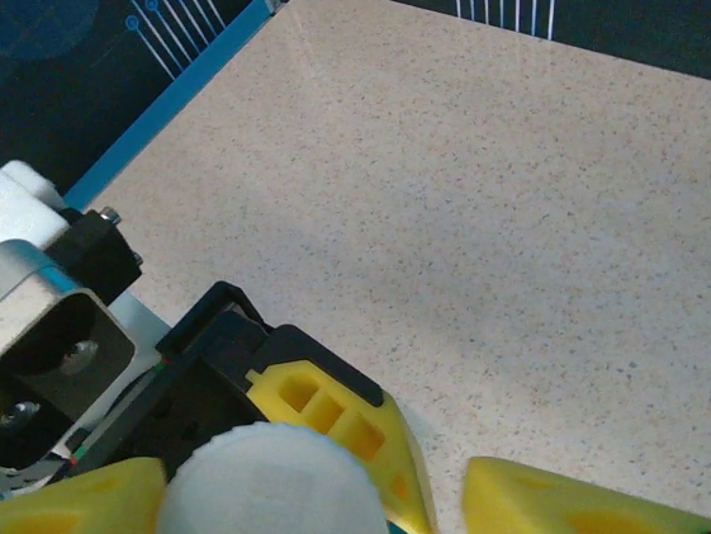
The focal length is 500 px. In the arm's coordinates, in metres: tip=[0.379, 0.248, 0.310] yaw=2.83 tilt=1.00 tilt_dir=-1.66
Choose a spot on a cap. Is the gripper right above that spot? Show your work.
Cap: pixel (273, 515)
Spot straight below the gripper: (314, 482)
Error right in the picture ≈ -0.003 m
Error up in the picture ≈ -0.006 m
Picture right, in the arm's axes = (cos(yaw), sin(yaw)) = (cos(2.83), sin(2.83)) = (-0.952, 0.307)
Picture up, in the arm's axes = (-sin(yaw), cos(yaw)) = (-0.307, -0.952)
Move = error right × picture right + error up × picture up = -0.003 × (-0.952, 0.307) + (-0.006) × (-0.307, -0.952) = (0.005, 0.005) m
Target = tip + move = (0.379, 0.248) + (0.005, 0.005) = (0.384, 0.253) m
Distance to move = √(0.005² + 0.005²) = 0.007 m
Lined up (within 0.02 m)? 0.007 < 0.02, so yes
